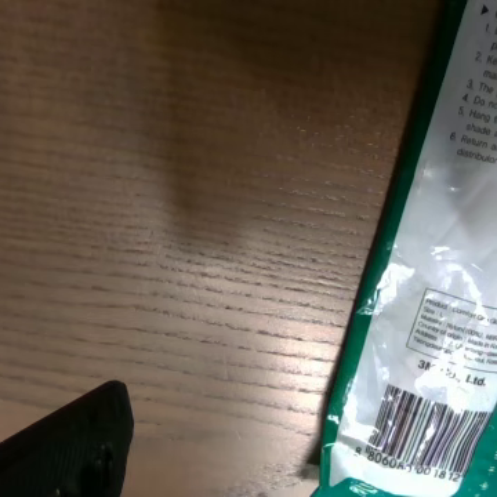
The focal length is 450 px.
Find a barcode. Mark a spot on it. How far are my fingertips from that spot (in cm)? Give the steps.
Where the fingertips would meet: at (310, 408), depth ≈ 9.5 cm
Barcode: at (427, 435), depth ≈ 15.8 cm
Ahead = object depth - fingertip depth = 15.8 - 9.5 = 6.3 cm
Right of the fingertips ≈ 4.1 cm
Down from the fingertips ≈ 3.2 cm
Straight-line distance = √(ahead² + right² + down²) = √(6.3² + 4.1² + 3.2²) = 8.2 cm
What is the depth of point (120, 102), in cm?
12.8
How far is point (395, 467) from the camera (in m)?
0.164
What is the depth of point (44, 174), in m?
0.134
